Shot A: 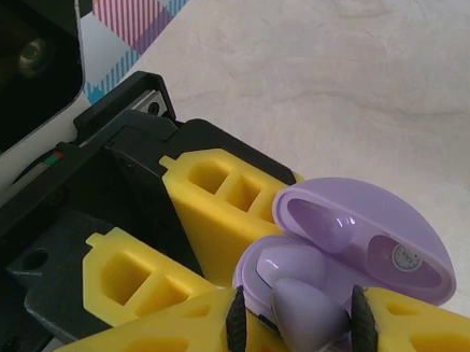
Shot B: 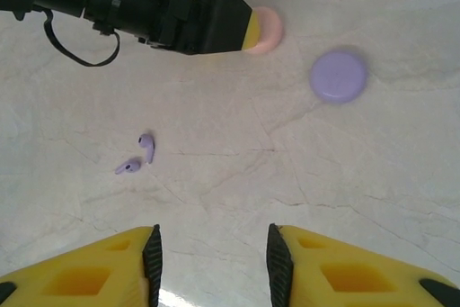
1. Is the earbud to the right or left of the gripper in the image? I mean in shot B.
Left.
